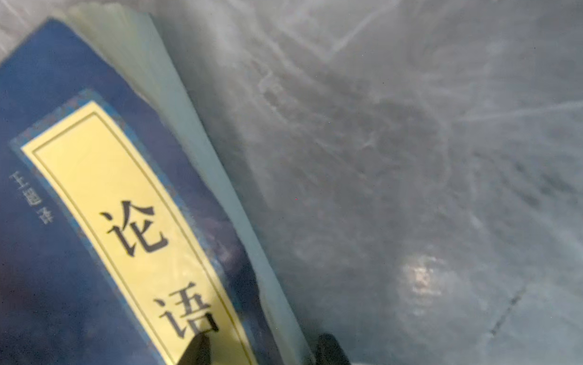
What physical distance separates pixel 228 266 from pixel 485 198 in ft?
0.223

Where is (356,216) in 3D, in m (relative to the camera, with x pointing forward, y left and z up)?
(0.089, -0.017, -0.008)

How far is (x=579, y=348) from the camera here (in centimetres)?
9.3

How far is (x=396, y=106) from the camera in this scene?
0.262 ft

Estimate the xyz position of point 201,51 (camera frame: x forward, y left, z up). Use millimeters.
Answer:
(80, 24, 32)

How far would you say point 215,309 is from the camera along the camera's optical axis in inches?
3.55

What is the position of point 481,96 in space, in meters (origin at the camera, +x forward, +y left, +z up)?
(0.078, -0.044, 0.019)

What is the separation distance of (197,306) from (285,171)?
44 mm

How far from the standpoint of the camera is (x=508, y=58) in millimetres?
75

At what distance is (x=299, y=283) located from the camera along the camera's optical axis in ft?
0.315

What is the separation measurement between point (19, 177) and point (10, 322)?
0.052 metres

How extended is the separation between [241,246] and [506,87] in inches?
2.87

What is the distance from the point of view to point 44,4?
0.080 metres

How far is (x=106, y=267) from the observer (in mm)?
91

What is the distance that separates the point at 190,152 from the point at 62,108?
0.039 meters

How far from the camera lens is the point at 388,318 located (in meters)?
0.097

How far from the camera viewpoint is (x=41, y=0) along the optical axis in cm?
7.9
